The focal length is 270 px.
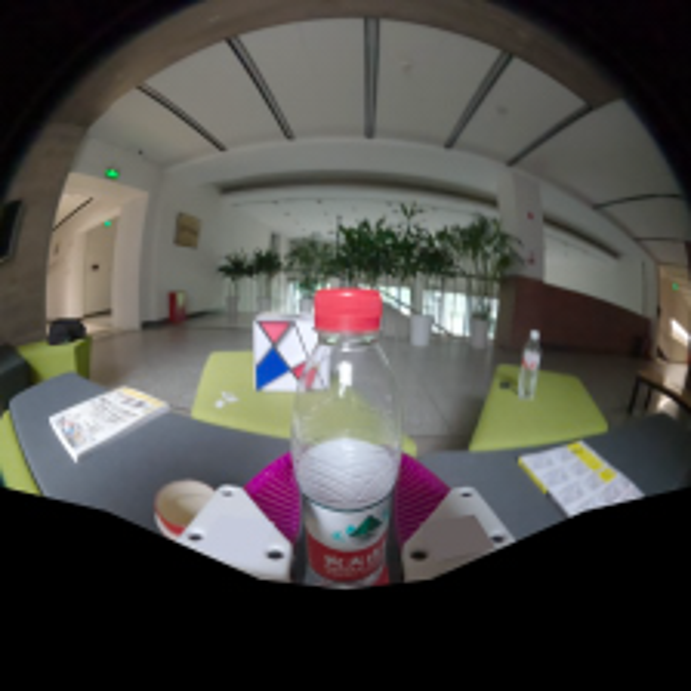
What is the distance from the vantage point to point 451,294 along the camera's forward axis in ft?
16.513

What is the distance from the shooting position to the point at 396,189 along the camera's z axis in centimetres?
478.9

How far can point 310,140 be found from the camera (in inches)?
126.44

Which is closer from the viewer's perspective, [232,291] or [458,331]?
[458,331]

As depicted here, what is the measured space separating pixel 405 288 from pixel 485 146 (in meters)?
3.140

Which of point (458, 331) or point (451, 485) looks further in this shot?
point (458, 331)

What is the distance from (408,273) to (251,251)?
204.97 inches

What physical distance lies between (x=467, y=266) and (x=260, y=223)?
19.786ft

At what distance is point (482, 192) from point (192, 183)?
6008 millimetres

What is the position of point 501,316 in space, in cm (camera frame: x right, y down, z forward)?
(259.2, -47.3, 396.0)

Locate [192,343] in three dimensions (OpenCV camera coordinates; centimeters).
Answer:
(-192.1, -0.7, 300.3)

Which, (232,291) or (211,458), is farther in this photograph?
(232,291)

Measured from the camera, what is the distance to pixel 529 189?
309.6cm

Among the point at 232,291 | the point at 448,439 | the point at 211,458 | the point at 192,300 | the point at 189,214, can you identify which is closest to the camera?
the point at 211,458

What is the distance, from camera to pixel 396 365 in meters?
2.639

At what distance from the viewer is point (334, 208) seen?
647.8cm

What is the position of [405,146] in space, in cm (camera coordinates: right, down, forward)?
(90.9, -301.3, 320.5)

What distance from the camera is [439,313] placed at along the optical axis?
509.8 centimetres

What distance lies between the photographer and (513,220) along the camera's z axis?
334.2 centimetres

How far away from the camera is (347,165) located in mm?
4085

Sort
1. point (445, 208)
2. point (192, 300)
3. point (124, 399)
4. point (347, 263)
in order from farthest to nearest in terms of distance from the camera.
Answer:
point (445, 208) > point (192, 300) > point (347, 263) > point (124, 399)

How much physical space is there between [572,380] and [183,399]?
2.256m

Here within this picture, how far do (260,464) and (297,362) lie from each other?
1.196 feet
